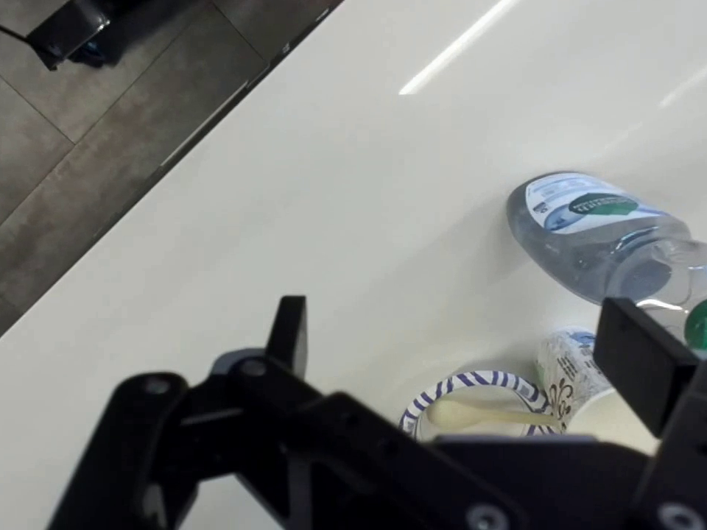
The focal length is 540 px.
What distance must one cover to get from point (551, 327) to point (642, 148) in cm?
16.3

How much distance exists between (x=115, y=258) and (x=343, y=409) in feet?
1.290

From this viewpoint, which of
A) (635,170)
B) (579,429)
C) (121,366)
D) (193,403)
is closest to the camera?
(193,403)

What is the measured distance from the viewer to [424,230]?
43.8 centimetres

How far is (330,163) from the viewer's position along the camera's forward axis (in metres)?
0.415

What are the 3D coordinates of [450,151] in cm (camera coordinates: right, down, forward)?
(7.4, -8.7, 41.4)

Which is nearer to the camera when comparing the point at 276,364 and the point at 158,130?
the point at 276,364

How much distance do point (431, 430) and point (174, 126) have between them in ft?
3.414

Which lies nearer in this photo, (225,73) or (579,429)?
(579,429)

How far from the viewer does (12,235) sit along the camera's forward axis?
1.366 meters

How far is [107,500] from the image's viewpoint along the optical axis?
7.9 cm

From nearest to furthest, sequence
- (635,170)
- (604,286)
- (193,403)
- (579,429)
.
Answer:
(193,403)
(604,286)
(579,429)
(635,170)

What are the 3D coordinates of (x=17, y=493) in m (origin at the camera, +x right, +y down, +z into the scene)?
(-0.329, 0.224, 0.526)

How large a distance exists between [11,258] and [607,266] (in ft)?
4.917

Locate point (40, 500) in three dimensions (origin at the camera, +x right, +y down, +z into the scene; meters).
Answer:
(-0.309, 0.233, 0.531)

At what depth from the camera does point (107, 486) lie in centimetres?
8.2

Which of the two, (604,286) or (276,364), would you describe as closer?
(276,364)

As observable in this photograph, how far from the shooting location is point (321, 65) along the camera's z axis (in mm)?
389

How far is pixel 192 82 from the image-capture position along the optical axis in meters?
1.244

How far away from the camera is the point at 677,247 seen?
271 mm

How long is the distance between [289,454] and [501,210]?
370 mm

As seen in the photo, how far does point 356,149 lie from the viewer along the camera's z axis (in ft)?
1.349

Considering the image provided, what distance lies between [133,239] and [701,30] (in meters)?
0.452
